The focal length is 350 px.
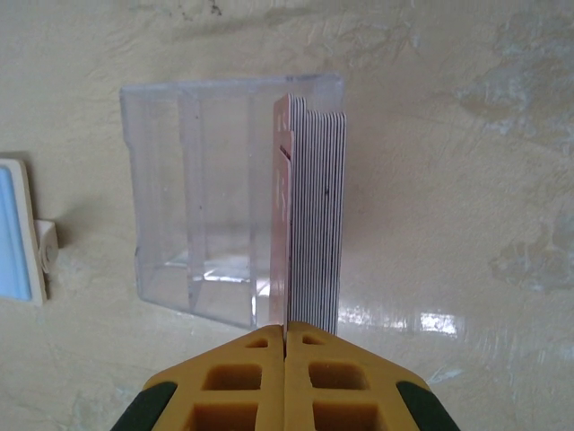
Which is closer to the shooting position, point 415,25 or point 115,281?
point 415,25

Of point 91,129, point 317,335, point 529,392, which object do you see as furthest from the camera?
point 91,129

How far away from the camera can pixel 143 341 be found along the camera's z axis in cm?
24.3

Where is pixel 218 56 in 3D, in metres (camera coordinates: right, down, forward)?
(-0.035, -0.084, 0.188)

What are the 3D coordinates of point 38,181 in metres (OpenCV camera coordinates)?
(-0.166, -0.021, 0.235)

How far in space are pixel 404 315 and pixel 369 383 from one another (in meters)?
0.14

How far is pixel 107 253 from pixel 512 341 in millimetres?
246

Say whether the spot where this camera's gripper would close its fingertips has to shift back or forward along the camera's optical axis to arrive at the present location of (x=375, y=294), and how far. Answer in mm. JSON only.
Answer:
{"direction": "forward", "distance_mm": 102}

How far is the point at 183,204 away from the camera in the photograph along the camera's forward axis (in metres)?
0.21

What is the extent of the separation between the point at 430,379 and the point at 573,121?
5.85 inches

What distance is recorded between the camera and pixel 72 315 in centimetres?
25.4

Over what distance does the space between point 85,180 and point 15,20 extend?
0.336ft

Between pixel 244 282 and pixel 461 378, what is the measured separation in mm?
133

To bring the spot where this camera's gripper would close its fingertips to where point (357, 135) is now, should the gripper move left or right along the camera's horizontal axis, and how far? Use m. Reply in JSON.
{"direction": "right", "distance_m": 0.036}

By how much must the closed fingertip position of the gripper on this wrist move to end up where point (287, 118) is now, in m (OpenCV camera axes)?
(0.000, -0.062, 0.009)

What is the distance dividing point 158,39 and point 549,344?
26.2 centimetres

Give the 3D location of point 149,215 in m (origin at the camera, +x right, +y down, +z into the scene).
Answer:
(-0.084, 0.001, 0.219)

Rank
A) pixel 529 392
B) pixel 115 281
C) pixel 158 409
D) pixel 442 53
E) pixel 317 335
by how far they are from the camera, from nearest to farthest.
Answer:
1. pixel 158 409
2. pixel 317 335
3. pixel 442 53
4. pixel 529 392
5. pixel 115 281

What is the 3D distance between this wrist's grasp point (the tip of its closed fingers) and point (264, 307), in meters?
0.12

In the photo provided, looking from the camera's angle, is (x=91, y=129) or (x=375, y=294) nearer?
(x=375, y=294)

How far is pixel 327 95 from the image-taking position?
0.584 feet

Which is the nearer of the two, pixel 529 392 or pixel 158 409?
pixel 158 409

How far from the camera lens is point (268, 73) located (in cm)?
18.3

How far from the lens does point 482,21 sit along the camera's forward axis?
0.511ft

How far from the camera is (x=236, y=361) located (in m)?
0.07

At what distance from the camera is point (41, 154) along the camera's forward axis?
23.0 cm

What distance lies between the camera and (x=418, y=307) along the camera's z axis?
0.628 feet
